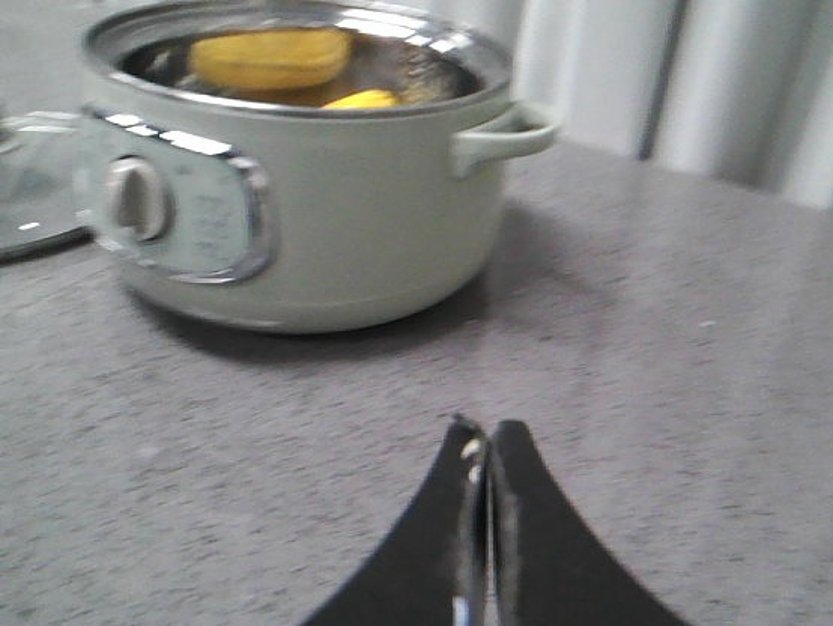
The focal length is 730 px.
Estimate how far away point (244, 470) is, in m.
0.320
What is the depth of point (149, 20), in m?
0.451
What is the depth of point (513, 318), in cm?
44.4
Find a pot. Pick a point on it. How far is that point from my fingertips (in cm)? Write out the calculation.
Where the fingertips would meet: at (491, 473), depth ≈ 11.7 cm
Pot: at (330, 230), depth ≈ 35.1 cm
Forward = object depth - fingertip depth = 35.1 - 11.7 = 23.4 cm
Right of the fingertips ≈ -7.6 cm
Down from the fingertips ≈ -5.2 cm
Total distance = √(forward² + right² + down²) = √(23.4² + (-7.6)² + (-5.2)²) = 25.1 cm
